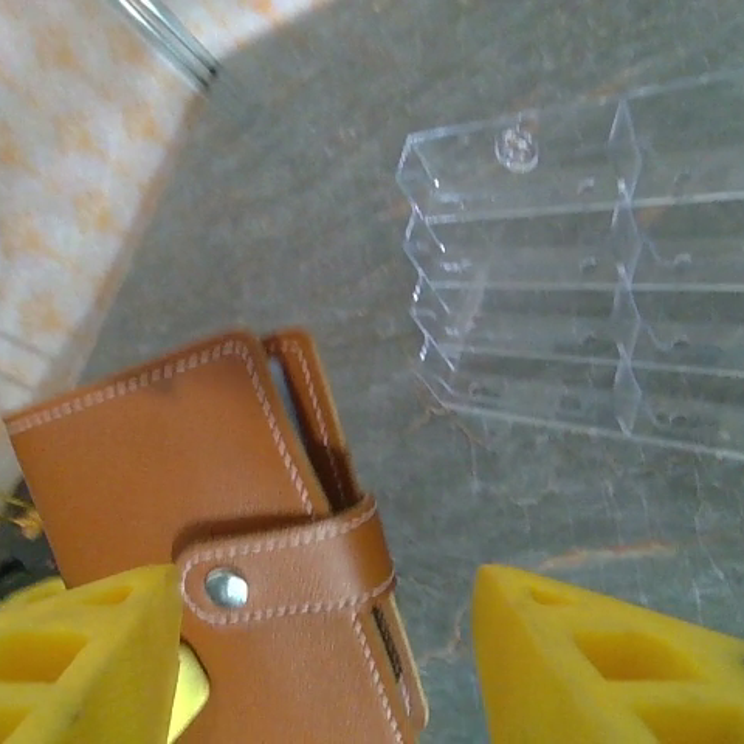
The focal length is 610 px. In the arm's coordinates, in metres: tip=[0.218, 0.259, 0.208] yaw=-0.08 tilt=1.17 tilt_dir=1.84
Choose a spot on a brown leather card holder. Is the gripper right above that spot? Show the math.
Brown leather card holder: at (202, 458)
Going straight down, the gripper lands at: (661, 692)
Gap right in the image: about -0.036 m
Gap up in the image: about 0.034 m
Image right, in the arm's axes = (cos(yaw), sin(yaw)) = (cos(-0.08), sin(-0.08)) = (0.997, -0.080)
Image up, in the arm's axes = (-sin(yaw), cos(yaw)) = (0.080, 0.997)
Move = gap right * image right + gap up * image up = -0.036 * (0.997, -0.080) + 0.034 * (0.080, 0.997) = (-0.033, 0.037) m
Target = tip + move = (0.218, 0.259) + (-0.033, 0.037) = (0.185, 0.296) m
Distance to move = sqrt((-0.033)^2 + 0.037^2) = 0.050 m
Lined up (within 0.02 m)? 0.050 >= 0.02, so no
